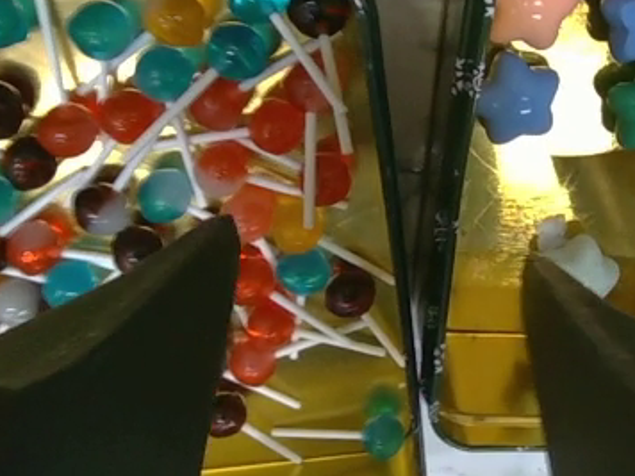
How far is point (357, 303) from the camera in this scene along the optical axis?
20.0 cm

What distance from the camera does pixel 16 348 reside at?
97 millimetres

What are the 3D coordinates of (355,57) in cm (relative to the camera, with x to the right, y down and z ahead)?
(1.0, -4.5, 17.2)

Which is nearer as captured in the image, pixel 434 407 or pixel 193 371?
pixel 193 371

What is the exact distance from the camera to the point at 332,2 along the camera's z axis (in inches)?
6.34

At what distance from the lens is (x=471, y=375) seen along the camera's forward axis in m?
0.20

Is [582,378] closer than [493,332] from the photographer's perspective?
Yes

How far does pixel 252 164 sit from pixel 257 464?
11.2 cm

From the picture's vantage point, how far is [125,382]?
0.10m

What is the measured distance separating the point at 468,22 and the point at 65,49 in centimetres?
10.3

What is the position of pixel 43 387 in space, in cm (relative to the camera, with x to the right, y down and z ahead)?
(-3.0, 1.6, 8.2)

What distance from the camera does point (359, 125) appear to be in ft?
0.59

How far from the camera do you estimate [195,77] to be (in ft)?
0.57

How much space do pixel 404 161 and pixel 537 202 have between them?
0.130 ft

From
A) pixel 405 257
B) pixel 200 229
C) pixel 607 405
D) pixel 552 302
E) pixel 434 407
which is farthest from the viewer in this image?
pixel 405 257

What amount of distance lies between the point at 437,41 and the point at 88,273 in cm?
11.6

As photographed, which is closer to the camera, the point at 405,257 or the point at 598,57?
the point at 598,57

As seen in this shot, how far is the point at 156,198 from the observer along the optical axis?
0.624 ft

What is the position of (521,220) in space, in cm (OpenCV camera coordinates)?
(5.8, -0.5, 19.4)

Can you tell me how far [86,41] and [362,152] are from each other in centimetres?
7.2

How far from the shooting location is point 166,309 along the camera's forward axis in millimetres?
117

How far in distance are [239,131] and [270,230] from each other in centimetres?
2.9

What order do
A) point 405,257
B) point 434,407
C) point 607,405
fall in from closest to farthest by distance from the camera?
point 607,405, point 434,407, point 405,257
